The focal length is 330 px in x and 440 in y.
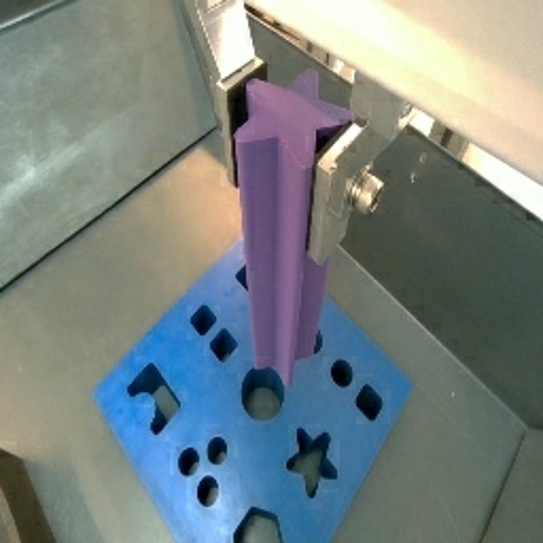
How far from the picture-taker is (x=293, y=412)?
1.052ft

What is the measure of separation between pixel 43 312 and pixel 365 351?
1.289 ft

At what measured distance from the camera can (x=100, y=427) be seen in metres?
0.357

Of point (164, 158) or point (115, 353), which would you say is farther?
point (164, 158)

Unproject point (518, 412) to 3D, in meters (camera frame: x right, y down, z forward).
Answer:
(0.282, 0.118, 0.365)

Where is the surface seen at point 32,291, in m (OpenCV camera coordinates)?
(-0.303, 0.020, 0.427)

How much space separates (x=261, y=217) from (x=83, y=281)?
381 mm

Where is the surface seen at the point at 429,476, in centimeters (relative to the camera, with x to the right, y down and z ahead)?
(17.2, 16.1, 34.3)

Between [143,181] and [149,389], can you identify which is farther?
[143,181]

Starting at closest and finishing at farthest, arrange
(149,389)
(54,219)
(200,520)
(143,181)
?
(200,520) → (149,389) → (54,219) → (143,181)

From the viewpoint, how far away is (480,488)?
33.8 cm

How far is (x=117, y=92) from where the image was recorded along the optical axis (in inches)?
16.77

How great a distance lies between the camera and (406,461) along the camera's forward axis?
0.348m

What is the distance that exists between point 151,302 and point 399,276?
1.034ft

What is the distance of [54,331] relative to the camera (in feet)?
1.323

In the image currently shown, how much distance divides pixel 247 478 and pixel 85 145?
1.191ft

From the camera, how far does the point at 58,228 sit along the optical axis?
1.462 ft

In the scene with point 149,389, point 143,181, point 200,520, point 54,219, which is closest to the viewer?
point 200,520

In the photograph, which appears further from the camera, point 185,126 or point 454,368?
point 185,126

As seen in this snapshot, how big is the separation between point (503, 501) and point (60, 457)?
45.5 centimetres

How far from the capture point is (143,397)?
32.3cm

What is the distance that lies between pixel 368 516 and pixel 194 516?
0.171 metres

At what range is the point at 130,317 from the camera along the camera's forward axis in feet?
1.362
